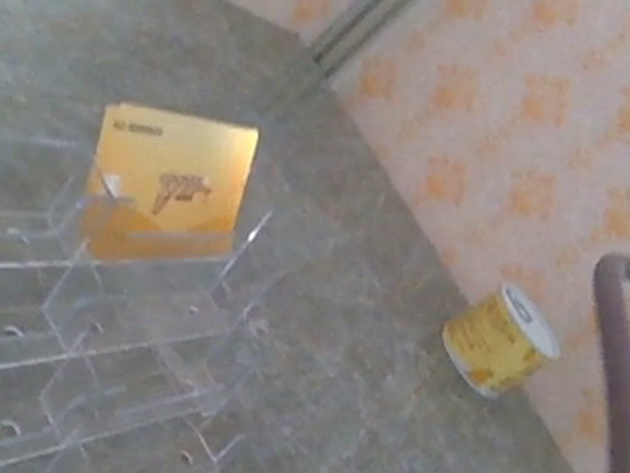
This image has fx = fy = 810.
pixel (343, 407) camera range: 0.489 m
pixel (122, 147) camera range: 0.283 m
pixel (273, 438) camera range: 0.417 m
